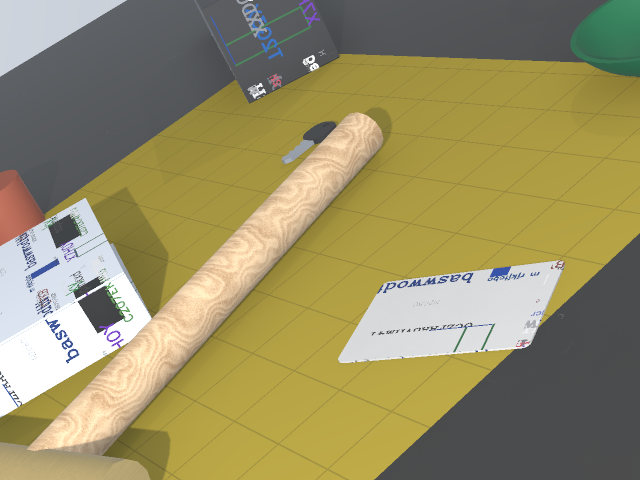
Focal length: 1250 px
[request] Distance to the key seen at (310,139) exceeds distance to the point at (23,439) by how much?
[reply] 148mm
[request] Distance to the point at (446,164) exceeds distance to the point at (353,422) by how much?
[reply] 152mm
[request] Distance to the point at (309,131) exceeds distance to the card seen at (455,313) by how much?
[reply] 228mm
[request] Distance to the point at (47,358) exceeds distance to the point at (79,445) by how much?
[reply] 89mm
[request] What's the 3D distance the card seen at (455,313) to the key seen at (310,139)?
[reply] 242mm
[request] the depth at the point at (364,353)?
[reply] 503mm
